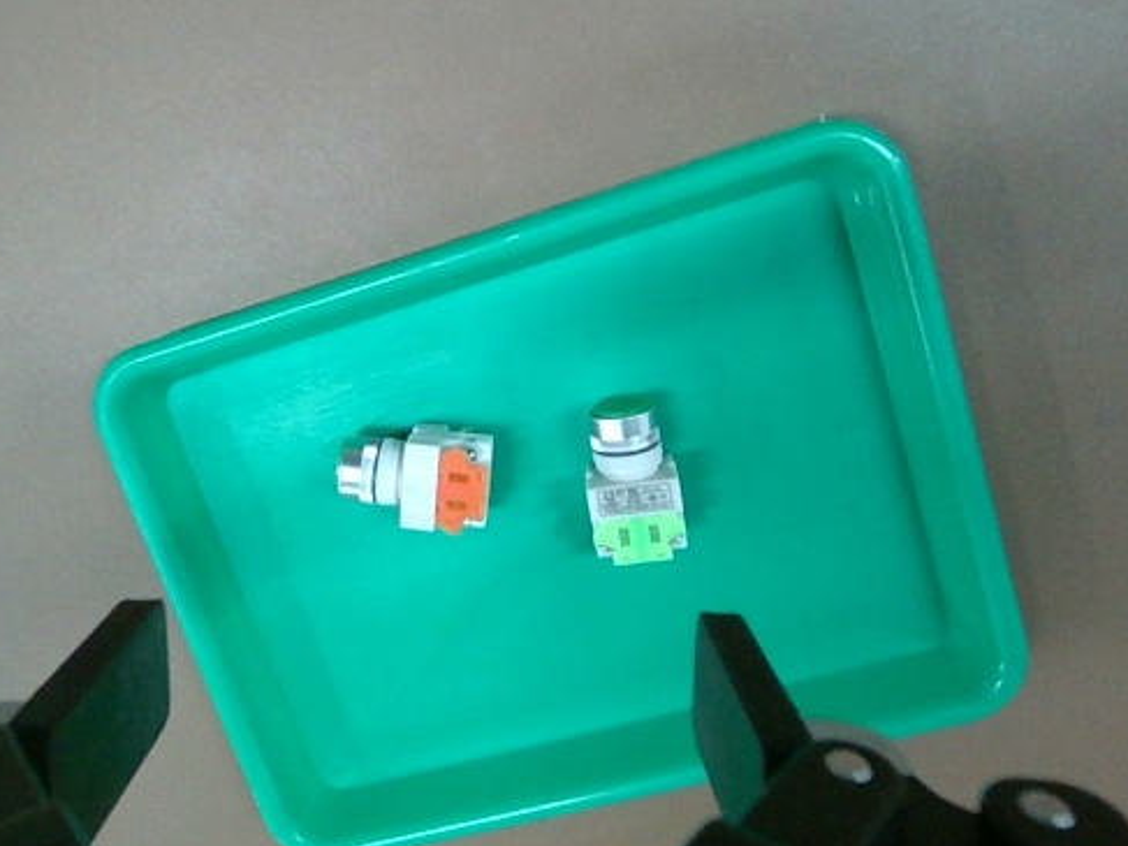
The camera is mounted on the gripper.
the green tray near (418, 689) real width: 13.2 in.
camera depth of the green tray near (418, 689): 16.2 in.
